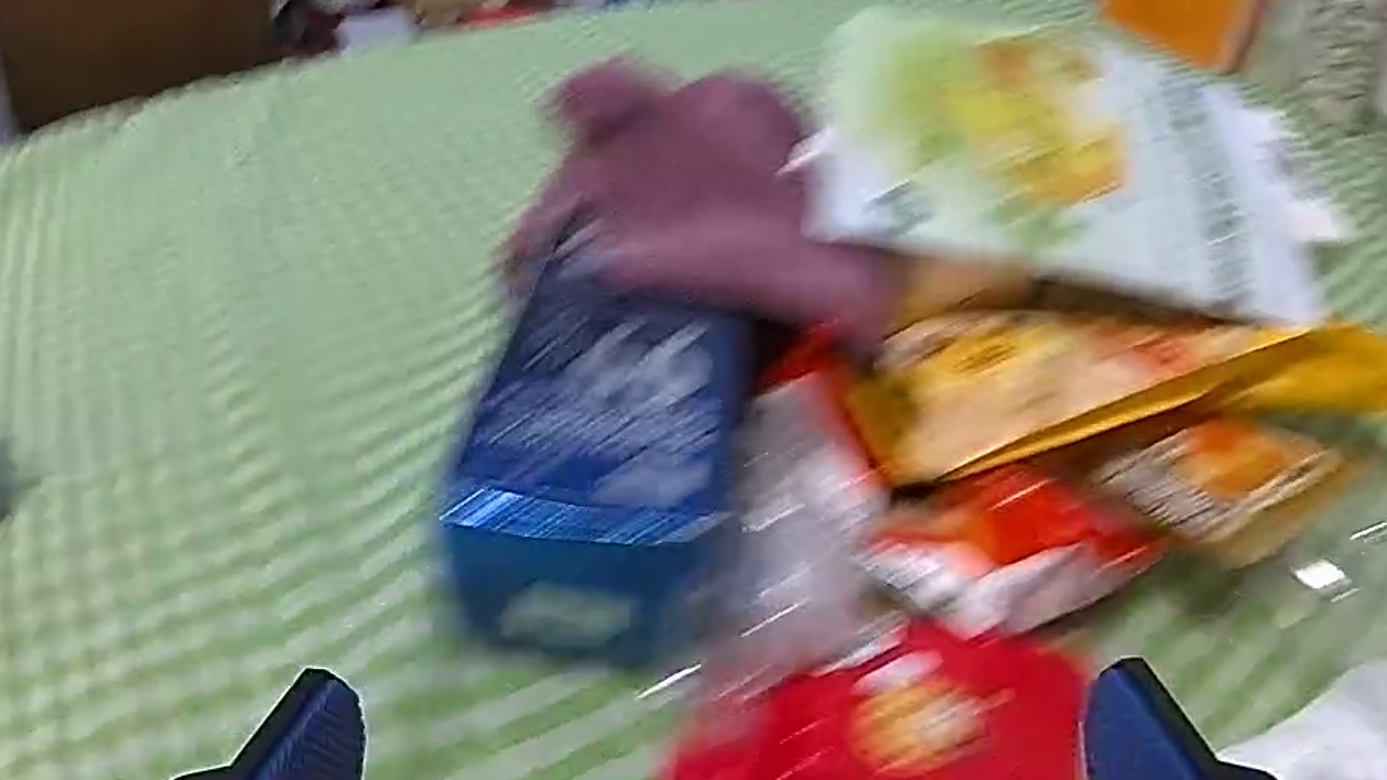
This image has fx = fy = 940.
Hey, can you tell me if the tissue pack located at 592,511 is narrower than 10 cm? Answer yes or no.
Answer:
Yes
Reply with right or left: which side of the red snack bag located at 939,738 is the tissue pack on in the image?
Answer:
Left
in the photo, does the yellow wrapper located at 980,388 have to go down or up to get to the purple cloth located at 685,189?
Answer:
Up
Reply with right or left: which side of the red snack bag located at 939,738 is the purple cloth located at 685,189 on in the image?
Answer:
Left
